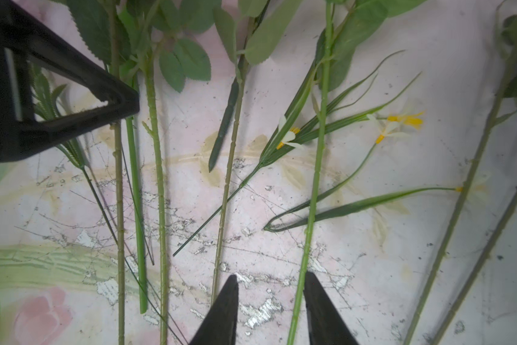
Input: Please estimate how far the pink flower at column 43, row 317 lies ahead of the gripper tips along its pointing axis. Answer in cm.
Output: About 5.5 cm.
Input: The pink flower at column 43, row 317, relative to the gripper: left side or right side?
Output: Left.
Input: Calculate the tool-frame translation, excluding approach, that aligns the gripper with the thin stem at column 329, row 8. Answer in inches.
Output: 1.8 in to the right, then 4.8 in up.
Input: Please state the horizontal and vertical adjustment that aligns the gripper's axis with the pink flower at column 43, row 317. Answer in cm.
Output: 22.4 cm to the left, then 12.4 cm down.
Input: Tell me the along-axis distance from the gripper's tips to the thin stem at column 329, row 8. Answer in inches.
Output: About 5.3 in.
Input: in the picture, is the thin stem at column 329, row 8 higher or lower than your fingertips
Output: Higher.
